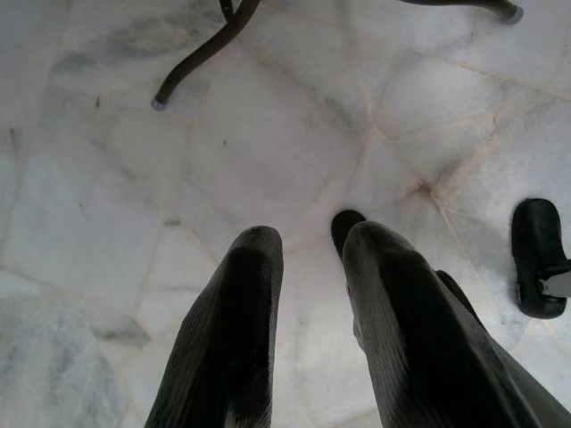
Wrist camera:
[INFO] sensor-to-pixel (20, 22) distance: 32.7 in
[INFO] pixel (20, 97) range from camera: 31.9 in
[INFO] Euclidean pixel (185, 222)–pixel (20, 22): 24.7 in
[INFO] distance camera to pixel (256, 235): 3.4 in
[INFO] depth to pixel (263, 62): 26.8 in
